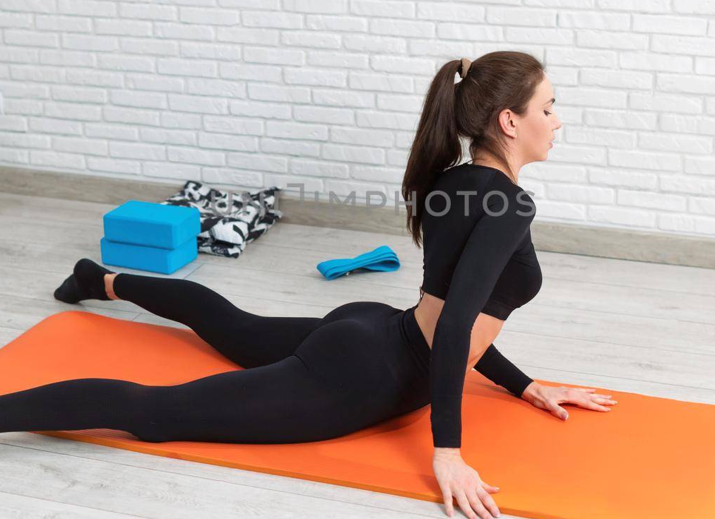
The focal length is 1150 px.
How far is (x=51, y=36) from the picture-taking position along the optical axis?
4.30 meters

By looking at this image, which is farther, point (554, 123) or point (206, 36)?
point (206, 36)

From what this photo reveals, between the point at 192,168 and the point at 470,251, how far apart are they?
2.13m

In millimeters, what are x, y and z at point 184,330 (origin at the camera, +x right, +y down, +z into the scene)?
(-494, 203, 3314)

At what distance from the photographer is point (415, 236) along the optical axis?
264cm

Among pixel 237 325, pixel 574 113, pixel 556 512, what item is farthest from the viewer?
pixel 574 113

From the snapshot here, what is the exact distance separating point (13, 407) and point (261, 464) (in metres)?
0.56

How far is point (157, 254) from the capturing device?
380cm

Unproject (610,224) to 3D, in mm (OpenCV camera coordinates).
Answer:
(864, -121, 3915)

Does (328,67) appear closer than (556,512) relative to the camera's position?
No

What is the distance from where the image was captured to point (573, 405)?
2.87 meters

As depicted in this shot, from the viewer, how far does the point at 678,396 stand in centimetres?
299

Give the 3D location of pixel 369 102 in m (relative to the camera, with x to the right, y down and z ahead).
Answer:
(0.04, -0.55, 4.02)

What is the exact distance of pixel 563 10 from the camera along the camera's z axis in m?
3.72

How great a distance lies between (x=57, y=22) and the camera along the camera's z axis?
427 cm

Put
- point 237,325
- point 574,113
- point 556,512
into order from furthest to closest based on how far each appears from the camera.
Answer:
point 574,113, point 237,325, point 556,512

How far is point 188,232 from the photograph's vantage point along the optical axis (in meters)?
3.85

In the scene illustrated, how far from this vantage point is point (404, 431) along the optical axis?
2.77m

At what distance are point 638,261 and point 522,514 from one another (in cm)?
166

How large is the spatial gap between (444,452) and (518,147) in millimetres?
666

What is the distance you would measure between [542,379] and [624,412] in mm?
291

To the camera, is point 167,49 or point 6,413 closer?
point 6,413

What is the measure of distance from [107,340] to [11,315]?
1.30ft
